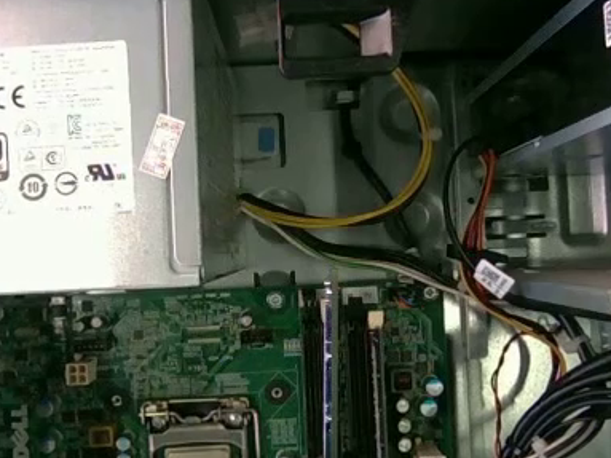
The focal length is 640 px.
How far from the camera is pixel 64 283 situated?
155mm

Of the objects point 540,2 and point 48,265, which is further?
point 540,2

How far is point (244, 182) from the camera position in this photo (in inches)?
12.09

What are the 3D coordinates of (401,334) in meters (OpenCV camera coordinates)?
(0.045, 0.049, 0.296)

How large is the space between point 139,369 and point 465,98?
200 mm

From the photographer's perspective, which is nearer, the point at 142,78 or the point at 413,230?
the point at 142,78

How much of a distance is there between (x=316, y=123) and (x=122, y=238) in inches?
6.74

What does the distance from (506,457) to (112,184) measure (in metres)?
0.181

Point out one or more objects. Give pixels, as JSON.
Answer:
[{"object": "ram", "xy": [327, 383]}]

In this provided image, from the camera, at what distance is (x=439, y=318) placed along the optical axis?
0.298m

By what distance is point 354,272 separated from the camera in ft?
0.992

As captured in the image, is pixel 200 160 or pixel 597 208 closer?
pixel 200 160

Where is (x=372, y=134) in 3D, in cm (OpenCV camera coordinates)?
(3.3, -4.6, 31.0)

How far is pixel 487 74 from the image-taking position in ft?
0.993

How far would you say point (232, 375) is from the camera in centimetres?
29.4

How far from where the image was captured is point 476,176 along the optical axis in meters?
0.302

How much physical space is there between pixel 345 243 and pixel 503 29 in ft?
0.379

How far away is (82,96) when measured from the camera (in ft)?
0.511
